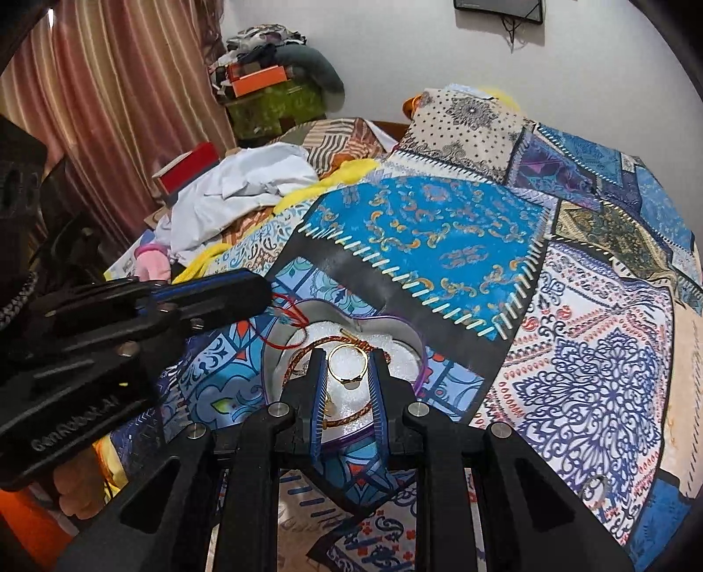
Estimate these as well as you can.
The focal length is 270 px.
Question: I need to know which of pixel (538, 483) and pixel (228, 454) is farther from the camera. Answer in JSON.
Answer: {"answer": "pixel (228, 454)"}

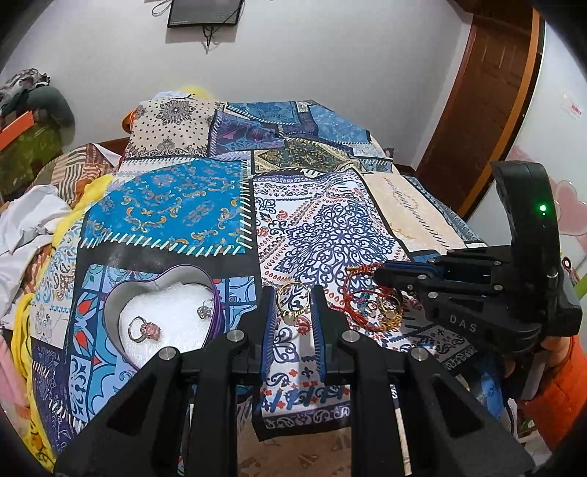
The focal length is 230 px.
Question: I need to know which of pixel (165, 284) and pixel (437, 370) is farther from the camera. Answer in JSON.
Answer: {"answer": "pixel (165, 284)"}

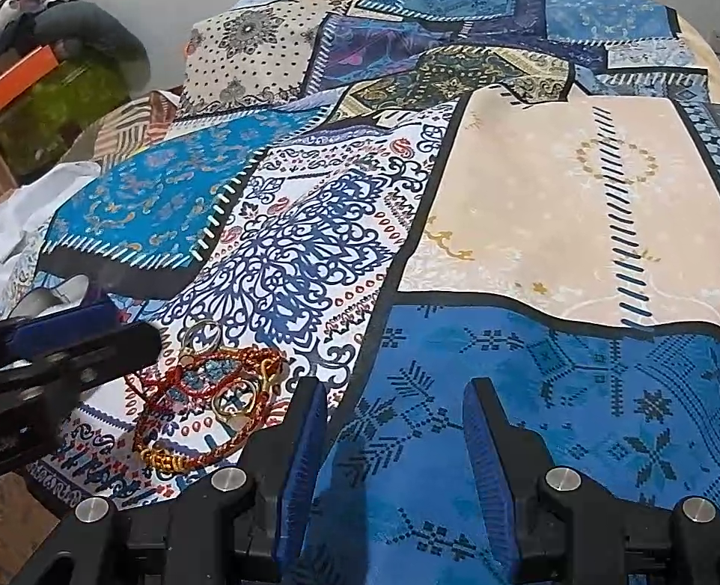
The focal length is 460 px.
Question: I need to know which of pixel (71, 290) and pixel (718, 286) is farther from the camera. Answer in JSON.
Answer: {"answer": "pixel (71, 290)"}

